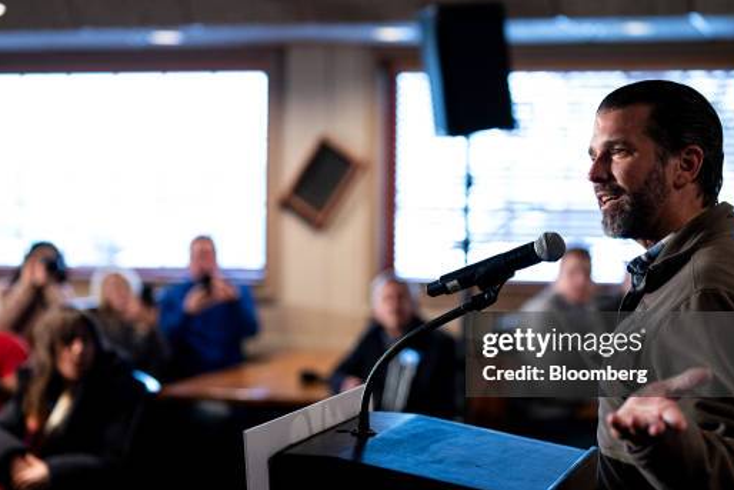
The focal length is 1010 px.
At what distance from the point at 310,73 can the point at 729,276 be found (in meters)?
4.58

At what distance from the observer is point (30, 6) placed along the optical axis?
84.7 inches

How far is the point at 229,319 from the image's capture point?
198 inches

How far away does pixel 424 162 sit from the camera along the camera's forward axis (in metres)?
5.48

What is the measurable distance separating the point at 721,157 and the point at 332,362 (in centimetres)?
377

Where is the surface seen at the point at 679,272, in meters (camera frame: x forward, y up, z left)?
(1.15, -0.03, -0.36)

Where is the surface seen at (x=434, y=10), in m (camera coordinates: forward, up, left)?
(4.04, 0.93, -0.27)

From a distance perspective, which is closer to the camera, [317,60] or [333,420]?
[333,420]

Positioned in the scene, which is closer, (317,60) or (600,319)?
(600,319)

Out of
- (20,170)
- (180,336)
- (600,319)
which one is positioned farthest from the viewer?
(20,170)

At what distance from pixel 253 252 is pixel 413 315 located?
1.67m

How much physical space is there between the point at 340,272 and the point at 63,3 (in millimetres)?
3241

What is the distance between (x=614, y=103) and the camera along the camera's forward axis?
4.07 ft

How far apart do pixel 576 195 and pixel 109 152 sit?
261cm

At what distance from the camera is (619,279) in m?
4.95

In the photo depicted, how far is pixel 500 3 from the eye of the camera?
421cm

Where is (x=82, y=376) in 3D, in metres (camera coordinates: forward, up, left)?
(3.15, -0.41, 0.89)

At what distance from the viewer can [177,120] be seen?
18.4ft

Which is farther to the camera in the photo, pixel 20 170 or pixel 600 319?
pixel 20 170

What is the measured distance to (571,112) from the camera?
523 centimetres

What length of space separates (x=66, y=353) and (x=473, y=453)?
7.31 feet

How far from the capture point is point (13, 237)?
18.8ft

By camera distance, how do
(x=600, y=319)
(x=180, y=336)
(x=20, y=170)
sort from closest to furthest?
(x=600, y=319) → (x=180, y=336) → (x=20, y=170)
